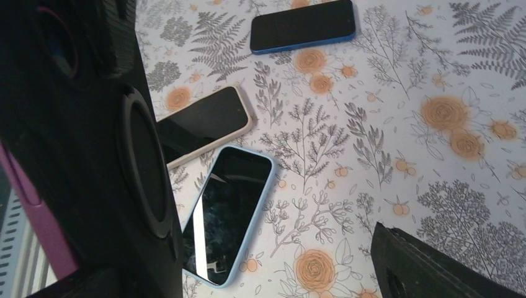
Measured only along the gripper's pointing direction, how far away from the fingertips is the black phone seen at [316, 25] in inches? A rough figure will do.
13

In its own camera frame, must the tool tip rise or drop to point straight at the blue phone case seen at [320, 43]?
up

is the blue phone case seen at [320, 43] more right than the gripper fingers
yes

